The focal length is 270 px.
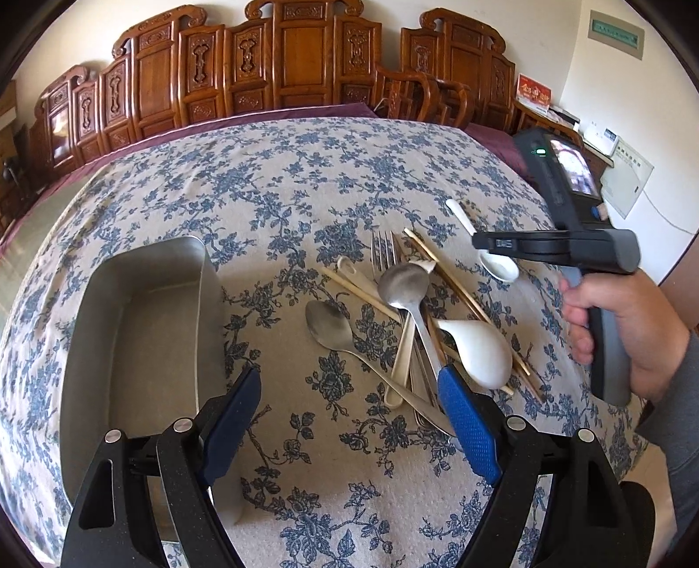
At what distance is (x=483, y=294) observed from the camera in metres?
0.241

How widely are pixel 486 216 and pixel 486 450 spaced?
342 millimetres

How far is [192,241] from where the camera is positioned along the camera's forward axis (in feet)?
0.606

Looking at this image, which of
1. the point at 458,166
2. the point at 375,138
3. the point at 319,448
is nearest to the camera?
the point at 319,448

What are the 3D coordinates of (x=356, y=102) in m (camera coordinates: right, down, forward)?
(0.032, -0.841, 1.054)

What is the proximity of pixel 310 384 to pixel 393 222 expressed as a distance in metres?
0.201

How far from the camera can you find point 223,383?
16.1 cm

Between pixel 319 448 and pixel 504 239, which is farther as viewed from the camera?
pixel 504 239

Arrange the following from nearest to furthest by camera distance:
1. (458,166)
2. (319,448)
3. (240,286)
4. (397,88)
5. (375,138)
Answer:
1. (319,448)
2. (240,286)
3. (458,166)
4. (375,138)
5. (397,88)

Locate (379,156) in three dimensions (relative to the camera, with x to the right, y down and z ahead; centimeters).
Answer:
(4.9, -21.4, 41.9)

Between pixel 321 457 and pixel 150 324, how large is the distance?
179mm

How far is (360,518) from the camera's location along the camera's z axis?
119 millimetres

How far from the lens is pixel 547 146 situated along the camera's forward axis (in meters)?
0.137

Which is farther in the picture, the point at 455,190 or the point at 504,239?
the point at 455,190

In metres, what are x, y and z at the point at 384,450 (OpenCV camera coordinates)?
(0.023, 0.107, 0.150)

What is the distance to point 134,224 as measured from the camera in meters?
0.273

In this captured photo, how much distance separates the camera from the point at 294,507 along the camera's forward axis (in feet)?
0.396

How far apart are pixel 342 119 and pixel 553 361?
0.619 metres

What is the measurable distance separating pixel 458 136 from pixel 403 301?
0.585 m

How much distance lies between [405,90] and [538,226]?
27.88 inches

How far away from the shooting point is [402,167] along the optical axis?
397 millimetres

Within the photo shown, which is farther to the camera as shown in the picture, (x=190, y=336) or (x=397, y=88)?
(x=397, y=88)

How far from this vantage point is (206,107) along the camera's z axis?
35.73 inches
